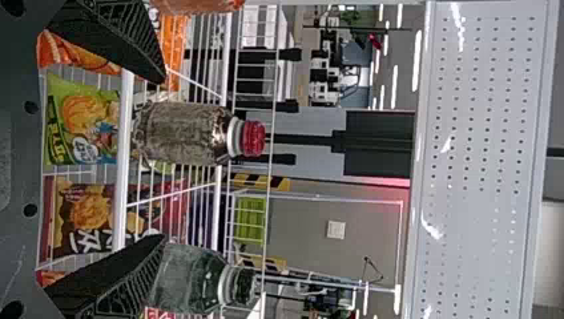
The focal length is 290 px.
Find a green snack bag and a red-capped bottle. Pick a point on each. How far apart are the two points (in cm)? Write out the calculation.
Green snack bag: pixel (85, 120), depth ≈ 47.4 cm
Red-capped bottle: pixel (182, 133), depth ≈ 28.3 cm
Difference across the image ≈ 23.1 cm
Depth difference = 47.4 - 28.3 = 19.1 cm
Distance = √(difference across the image² + depth difference²) = √(23.1² + 19.1²) = 30.0 cm
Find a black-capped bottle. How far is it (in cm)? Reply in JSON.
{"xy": [189, 279], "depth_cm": 30.1}
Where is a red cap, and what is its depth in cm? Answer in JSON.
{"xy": [254, 138], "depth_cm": 29.3}
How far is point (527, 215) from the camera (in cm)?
44.8
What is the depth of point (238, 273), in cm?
31.4
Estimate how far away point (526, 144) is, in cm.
44.5
